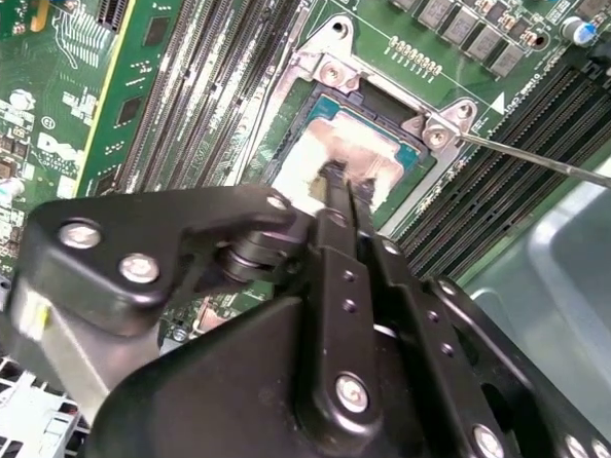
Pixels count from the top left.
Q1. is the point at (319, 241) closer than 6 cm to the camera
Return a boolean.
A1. false

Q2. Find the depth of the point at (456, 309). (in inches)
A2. approx. 4.3 in

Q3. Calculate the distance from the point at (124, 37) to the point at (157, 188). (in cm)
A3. approx. 7.2 cm

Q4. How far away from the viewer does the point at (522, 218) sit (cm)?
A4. approx. 17.9 cm

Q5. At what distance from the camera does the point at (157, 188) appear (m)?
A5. approx. 0.174 m

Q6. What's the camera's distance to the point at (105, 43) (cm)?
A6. approx. 14.4 cm

